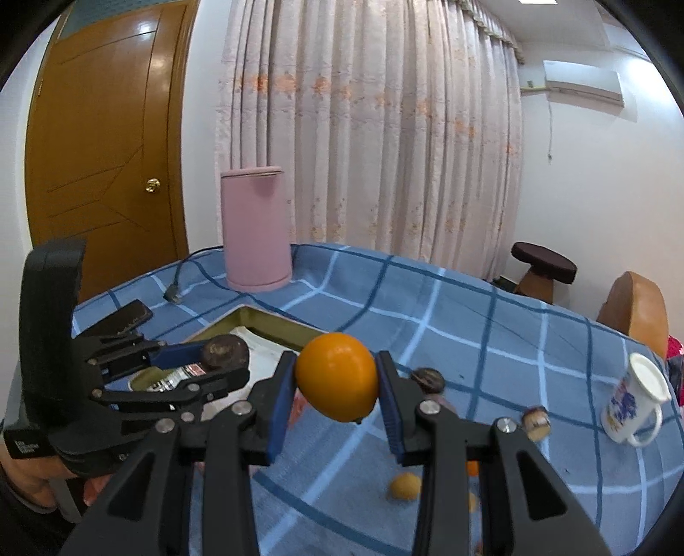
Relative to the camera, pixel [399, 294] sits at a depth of 44.8 centimetres.
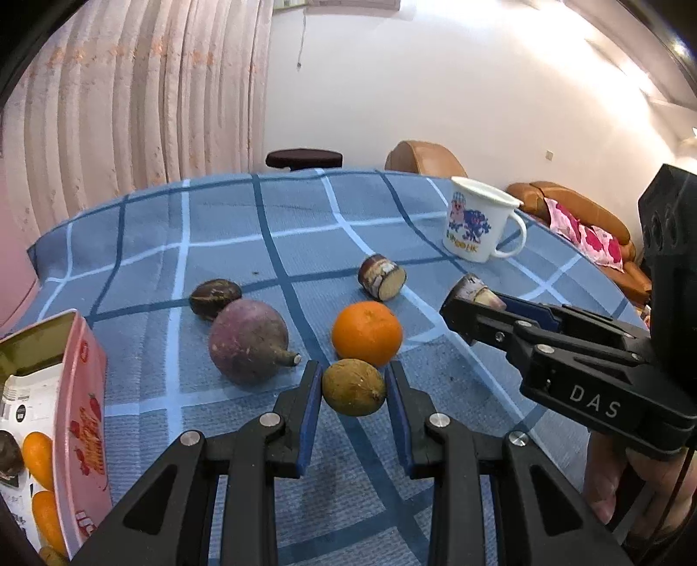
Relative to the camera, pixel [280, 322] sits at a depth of 15.5 centimetres.
